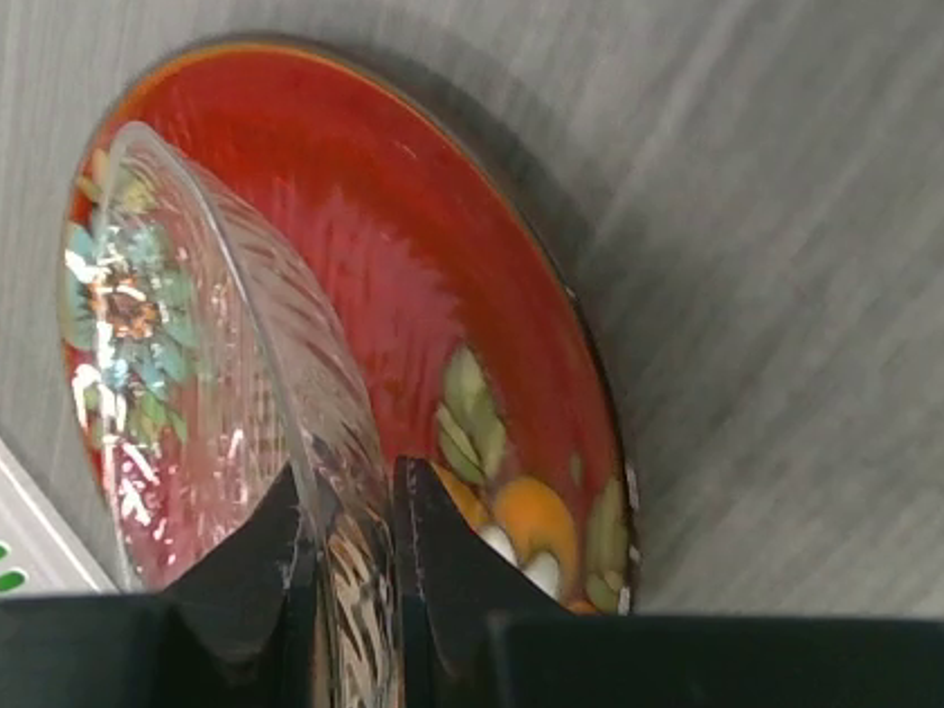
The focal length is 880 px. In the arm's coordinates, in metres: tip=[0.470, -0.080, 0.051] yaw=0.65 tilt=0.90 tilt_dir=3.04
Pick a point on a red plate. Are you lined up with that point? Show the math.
Red plate: pixel (466, 338)
Where the gripper would land if lowered vertically: (445, 443)
Gap right in the image ≈ 0.005 m
Gap up in the image ≈ 0.021 m
Image right, in the arm's axes = (cos(yaw), sin(yaw)) = (cos(0.65), sin(0.65)) = (0.796, 0.605)
Image up, in the arm's axes = (-sin(yaw), cos(yaw)) = (-0.605, 0.796)
Move = gap right * image right + gap up * image up = 0.005 * (0.796, 0.605) + 0.021 * (-0.605, 0.796) = (-0.009, 0.020) m
New position = tip + move = (0.470, -0.080) + (-0.009, 0.020) = (0.461, -0.060) m
Length of the move = sqrt((-0.009)^2 + 0.020^2) = 0.022 m
Lined up (within 0.02 m)? 0.022 >= 0.02, so no
